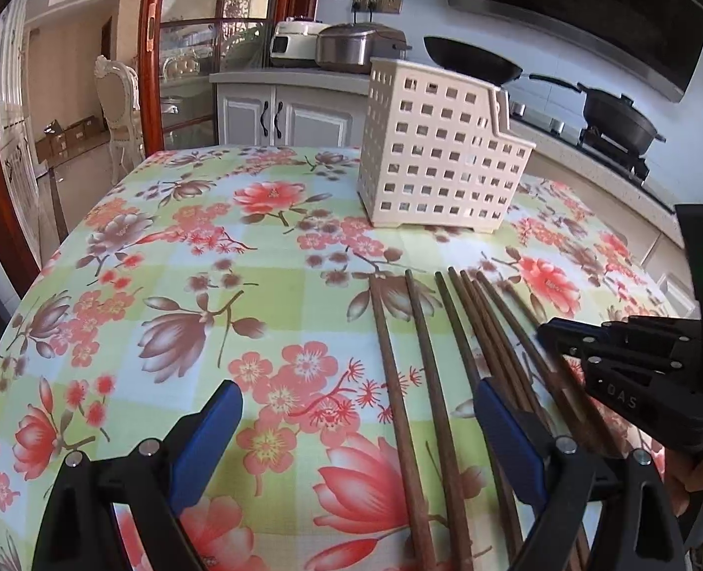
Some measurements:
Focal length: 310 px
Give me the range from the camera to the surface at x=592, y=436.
Its depth is about 13.5 centimeters.
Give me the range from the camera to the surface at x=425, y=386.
Its depth is about 16.1 centimeters.
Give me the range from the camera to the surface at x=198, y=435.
Its depth is about 7.9 centimeters.
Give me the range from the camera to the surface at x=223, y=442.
Its depth is about 9.6 centimeters.
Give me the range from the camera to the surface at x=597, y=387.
Its depth is about 11.6 centimeters.
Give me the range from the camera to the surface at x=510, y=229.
Its depth is about 31.4 centimeters.
